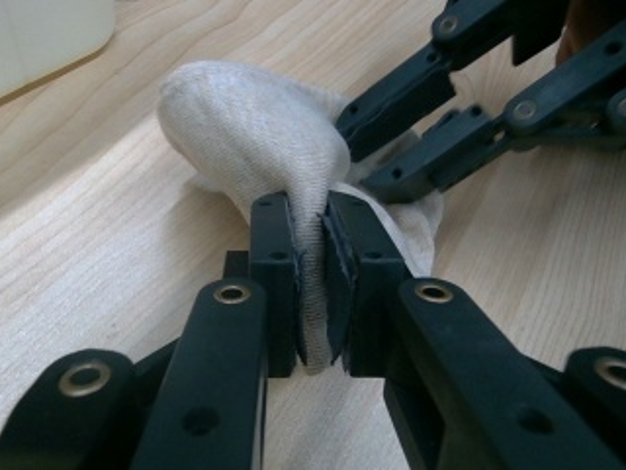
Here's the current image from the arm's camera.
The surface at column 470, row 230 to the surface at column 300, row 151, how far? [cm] 10.0
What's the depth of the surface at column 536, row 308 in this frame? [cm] 15.7
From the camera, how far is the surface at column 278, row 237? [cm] 8.1
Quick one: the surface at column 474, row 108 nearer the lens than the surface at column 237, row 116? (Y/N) N
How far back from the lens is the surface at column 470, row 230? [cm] 17.0
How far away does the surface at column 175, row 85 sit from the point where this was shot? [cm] 9.9
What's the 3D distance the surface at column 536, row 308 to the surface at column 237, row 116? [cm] 12.6
